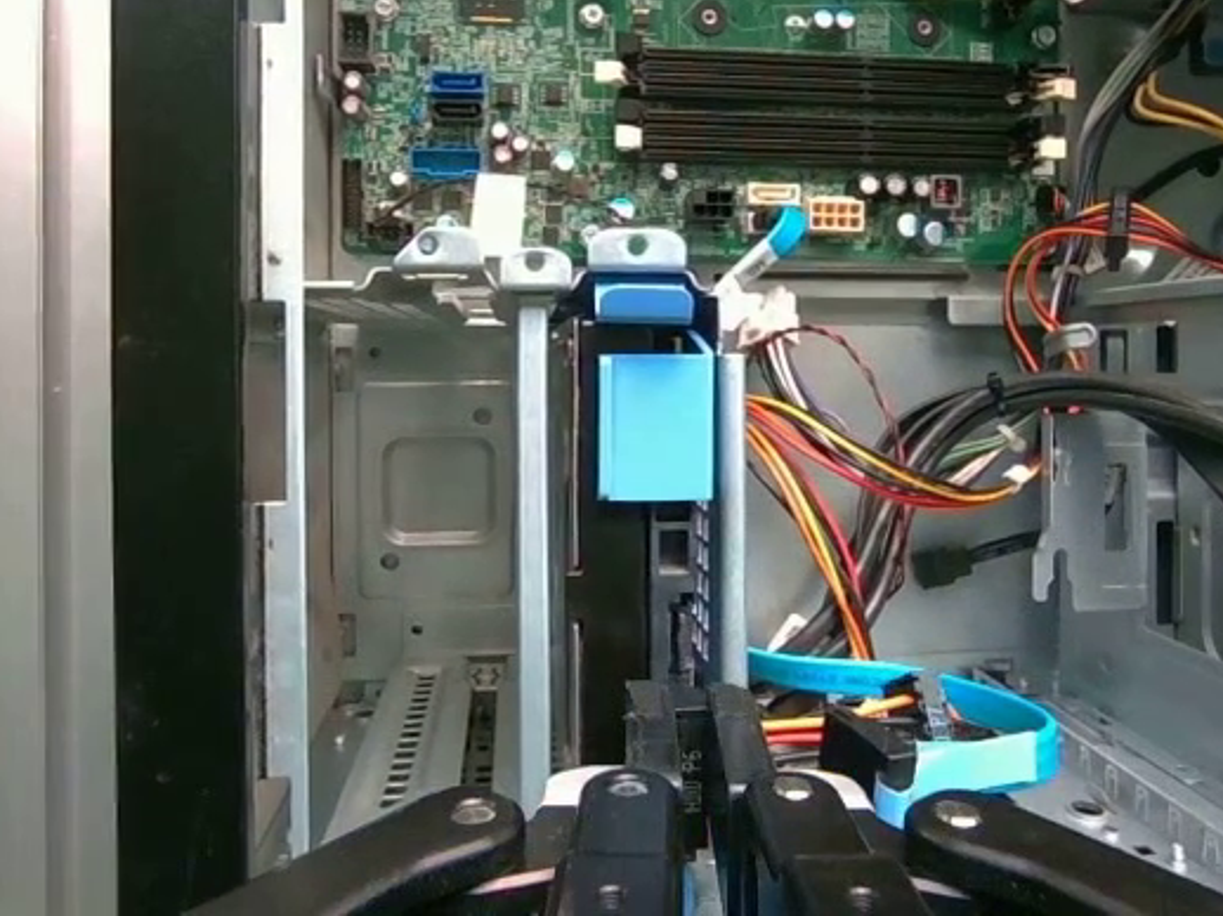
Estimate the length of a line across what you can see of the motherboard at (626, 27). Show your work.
True size ≈ 24.7 cm
Opposite edges: (336, 27), (1056, 27)
Size in pixels = 1056 - 336 = 720 px
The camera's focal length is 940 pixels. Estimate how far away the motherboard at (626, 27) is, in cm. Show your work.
Distance = focal length * true size / size in pixels = 940 * 24.7 / 720 = 32.2 cm
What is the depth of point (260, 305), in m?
0.15
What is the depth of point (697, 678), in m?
0.17
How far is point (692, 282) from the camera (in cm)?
16.8
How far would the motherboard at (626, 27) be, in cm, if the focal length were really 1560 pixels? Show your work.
Distance = focal length * true size / size in pixels = 1560 * 24.7 / 720 = 53.5 cm
